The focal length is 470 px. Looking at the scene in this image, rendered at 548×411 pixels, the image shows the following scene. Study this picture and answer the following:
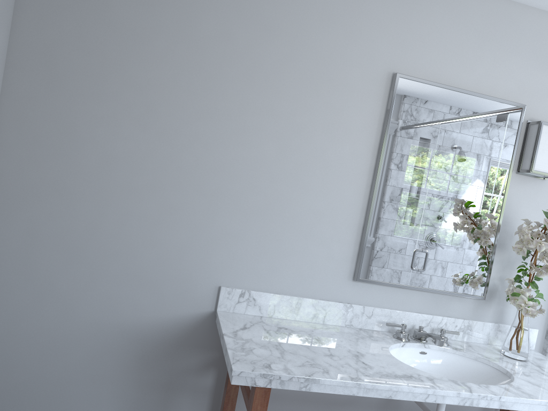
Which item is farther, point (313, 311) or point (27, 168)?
point (313, 311)

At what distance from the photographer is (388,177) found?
2201mm

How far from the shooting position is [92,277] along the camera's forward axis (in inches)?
78.9

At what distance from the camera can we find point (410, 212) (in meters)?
2.24

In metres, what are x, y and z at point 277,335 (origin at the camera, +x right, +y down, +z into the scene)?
(0.01, 0.52, 1.92)

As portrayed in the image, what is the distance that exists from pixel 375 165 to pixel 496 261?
0.81 meters

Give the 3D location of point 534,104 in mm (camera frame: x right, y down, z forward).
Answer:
(1289, -502, 2350)

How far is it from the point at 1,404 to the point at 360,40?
2198 millimetres

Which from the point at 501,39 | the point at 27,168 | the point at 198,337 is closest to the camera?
the point at 27,168

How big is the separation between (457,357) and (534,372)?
12.3 inches

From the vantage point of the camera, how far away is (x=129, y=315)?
6.71 ft

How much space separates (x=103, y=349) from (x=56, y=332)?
0.67 ft

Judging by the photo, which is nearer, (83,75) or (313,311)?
(83,75)

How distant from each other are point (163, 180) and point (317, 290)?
2.82 feet

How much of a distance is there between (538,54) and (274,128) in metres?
1.38

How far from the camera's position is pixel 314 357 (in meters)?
1.75

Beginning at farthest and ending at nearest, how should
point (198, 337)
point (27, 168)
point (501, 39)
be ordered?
point (501, 39) > point (198, 337) > point (27, 168)

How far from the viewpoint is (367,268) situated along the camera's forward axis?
7.28 ft

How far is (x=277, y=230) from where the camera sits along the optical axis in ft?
7.04

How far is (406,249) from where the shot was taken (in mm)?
2250

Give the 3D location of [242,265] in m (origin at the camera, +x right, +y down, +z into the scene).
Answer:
(-0.14, 0.27, 2.12)

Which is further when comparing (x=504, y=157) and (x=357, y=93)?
(x=504, y=157)

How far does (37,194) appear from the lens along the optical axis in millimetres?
1932
